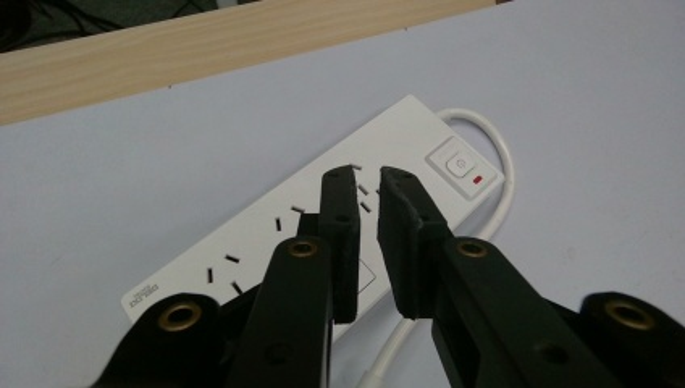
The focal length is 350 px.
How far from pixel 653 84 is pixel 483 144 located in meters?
0.171

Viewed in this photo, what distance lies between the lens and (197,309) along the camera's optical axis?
6.1 cm

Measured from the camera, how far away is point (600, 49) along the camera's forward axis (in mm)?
305

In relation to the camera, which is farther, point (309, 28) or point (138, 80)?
point (309, 28)

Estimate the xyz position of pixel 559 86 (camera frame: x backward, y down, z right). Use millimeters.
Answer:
(-283, -88, 176)

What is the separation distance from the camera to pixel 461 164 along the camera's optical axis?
0.214 metres

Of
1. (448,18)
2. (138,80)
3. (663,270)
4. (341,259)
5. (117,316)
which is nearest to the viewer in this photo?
(341,259)

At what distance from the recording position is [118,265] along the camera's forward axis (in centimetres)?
20.3

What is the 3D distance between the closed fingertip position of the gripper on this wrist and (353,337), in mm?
111

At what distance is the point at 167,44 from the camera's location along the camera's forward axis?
0.307 metres

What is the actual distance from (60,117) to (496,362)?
0.304m

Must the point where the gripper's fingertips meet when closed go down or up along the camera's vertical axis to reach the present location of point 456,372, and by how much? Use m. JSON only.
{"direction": "down", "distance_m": 0.033}

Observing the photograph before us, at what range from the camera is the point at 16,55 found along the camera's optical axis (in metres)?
0.293

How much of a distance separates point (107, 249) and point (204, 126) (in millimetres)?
100

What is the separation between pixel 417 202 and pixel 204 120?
20.7 centimetres

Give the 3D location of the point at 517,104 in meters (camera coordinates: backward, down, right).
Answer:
(-0.272, -0.070, 0.136)

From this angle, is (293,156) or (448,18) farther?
(448,18)

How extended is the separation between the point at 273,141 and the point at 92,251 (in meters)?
0.129

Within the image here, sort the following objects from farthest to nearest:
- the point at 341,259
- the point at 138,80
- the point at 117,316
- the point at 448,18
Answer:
1. the point at 448,18
2. the point at 138,80
3. the point at 117,316
4. the point at 341,259

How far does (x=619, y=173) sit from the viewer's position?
0.821 ft

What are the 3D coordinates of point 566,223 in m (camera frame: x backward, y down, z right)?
(-0.231, 0.020, 0.148)

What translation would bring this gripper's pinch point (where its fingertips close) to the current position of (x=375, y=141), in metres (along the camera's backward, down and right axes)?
(-0.109, -0.035, 0.011)

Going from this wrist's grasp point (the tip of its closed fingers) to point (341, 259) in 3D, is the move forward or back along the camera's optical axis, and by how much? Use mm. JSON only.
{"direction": "back", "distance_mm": 31}

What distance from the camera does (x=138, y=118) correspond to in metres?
0.247

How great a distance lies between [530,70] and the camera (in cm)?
28.8

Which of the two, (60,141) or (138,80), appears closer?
(60,141)

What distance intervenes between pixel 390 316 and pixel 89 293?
0.558ft
